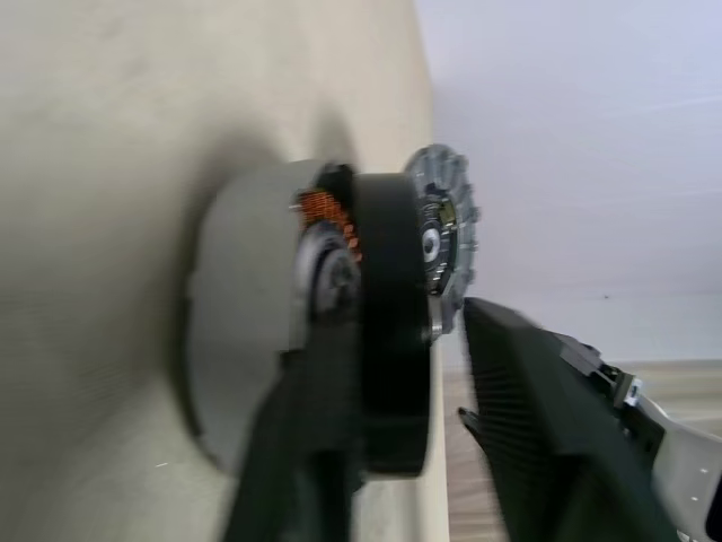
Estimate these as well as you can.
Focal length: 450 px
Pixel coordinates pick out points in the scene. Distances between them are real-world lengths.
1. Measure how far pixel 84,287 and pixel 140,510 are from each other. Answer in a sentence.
The direct distance between pixel 84,287 and pixel 140,510 works out to 47 mm.
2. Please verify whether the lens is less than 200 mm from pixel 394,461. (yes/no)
yes
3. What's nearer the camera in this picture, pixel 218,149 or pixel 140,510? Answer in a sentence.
In the depth comparison of pixel 218,149 and pixel 140,510, the closer one is pixel 140,510.
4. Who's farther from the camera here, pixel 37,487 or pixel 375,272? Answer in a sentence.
Of pixel 37,487 and pixel 375,272, the more remote from the camera is pixel 375,272.
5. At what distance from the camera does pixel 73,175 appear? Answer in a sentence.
Relative to the camera, pixel 73,175 sits at a depth of 80 mm.
